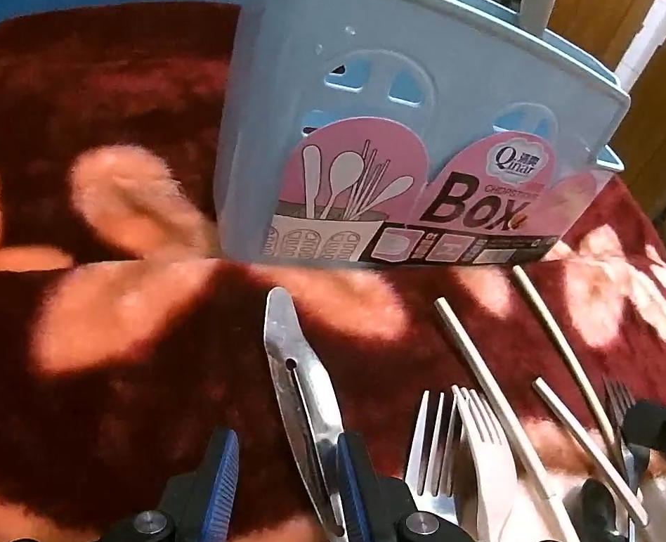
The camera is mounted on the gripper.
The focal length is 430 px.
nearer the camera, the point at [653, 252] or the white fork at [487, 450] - The white fork at [487, 450]
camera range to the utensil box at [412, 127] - 13.3 centimetres
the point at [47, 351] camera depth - 11.7 centimetres
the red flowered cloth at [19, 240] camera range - 15.4 centimetres
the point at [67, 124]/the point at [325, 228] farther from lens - The point at [67, 124]
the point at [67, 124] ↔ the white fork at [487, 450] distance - 24.6 centimetres
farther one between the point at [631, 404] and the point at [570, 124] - The point at [631, 404]
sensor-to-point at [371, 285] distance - 17.3 centimetres
